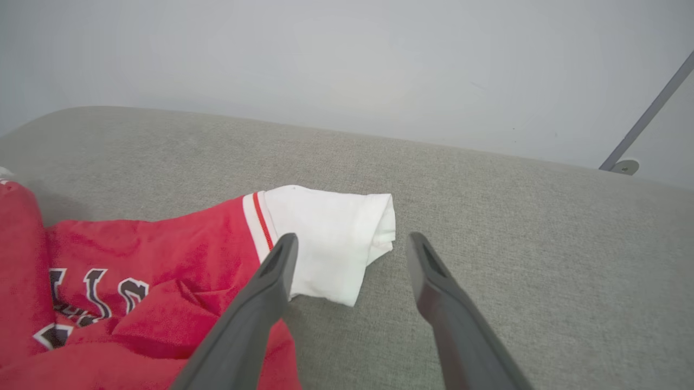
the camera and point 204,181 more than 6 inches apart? yes
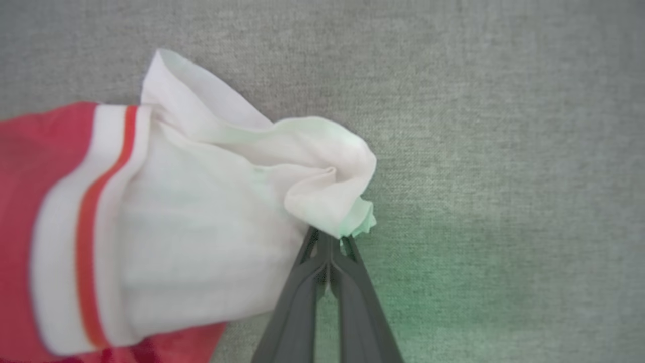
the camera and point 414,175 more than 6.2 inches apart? no
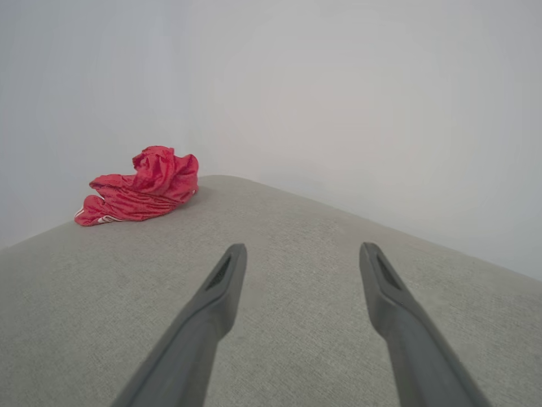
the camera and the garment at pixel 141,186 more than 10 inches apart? yes
